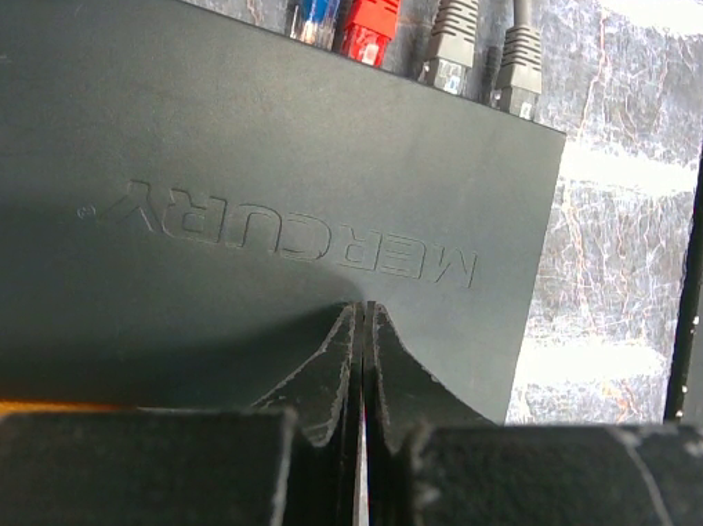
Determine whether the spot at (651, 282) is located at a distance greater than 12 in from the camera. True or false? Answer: false
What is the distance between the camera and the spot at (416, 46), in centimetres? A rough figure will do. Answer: 18 cm
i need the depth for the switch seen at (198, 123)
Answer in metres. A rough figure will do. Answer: 0.13 m
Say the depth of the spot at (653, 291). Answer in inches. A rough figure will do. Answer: 9 in
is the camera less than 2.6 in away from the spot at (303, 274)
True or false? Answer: false
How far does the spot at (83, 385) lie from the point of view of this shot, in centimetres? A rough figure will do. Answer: 13 cm
